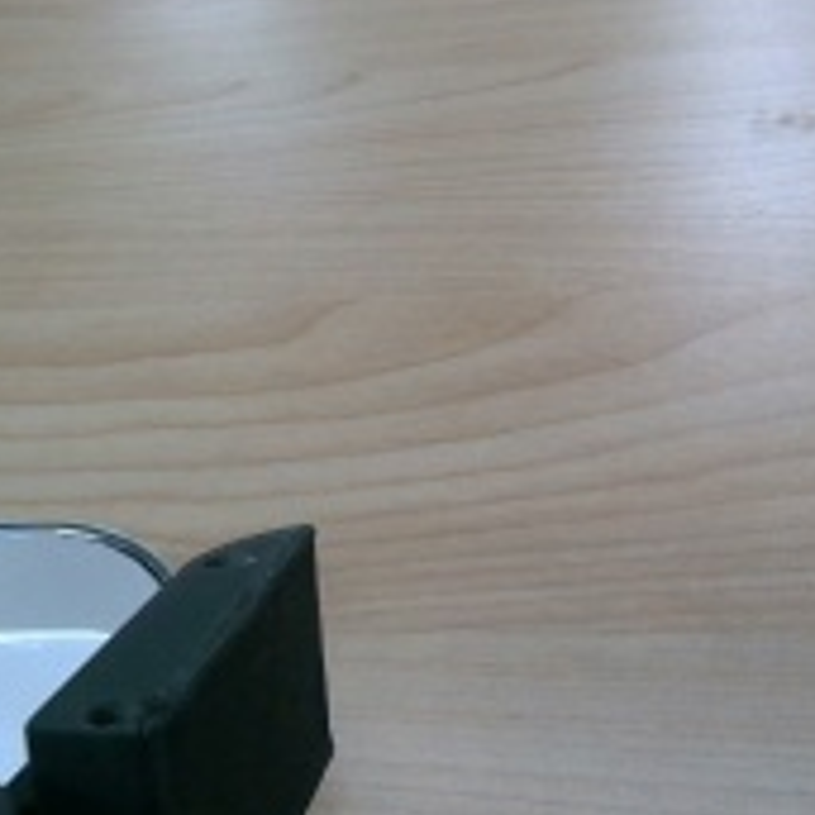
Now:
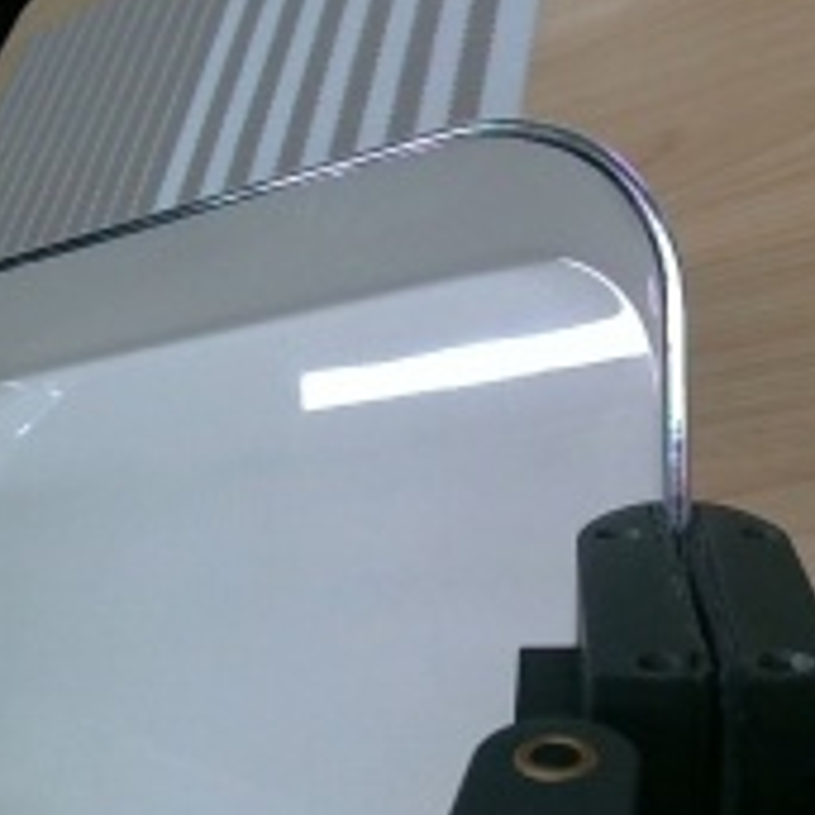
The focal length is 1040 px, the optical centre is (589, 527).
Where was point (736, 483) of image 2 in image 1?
out of view
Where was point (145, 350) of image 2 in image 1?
out of view
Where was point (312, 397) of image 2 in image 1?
out of view
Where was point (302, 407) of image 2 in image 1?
out of view
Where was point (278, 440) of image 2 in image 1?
out of view
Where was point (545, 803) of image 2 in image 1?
on the gripper
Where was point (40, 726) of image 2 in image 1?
out of view
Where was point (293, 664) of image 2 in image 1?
out of view
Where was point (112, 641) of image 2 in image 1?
out of view
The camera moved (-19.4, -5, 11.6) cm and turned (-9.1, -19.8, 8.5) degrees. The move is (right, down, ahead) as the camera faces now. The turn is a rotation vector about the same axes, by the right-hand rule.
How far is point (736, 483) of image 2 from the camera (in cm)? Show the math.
Match in image 1: out of view, so can't triangulate
Estimated depth ≈ 19.9 cm
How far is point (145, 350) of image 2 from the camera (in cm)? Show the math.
Match in image 1: out of view, so can't triangulate
Estimated depth ≈ 18.7 cm
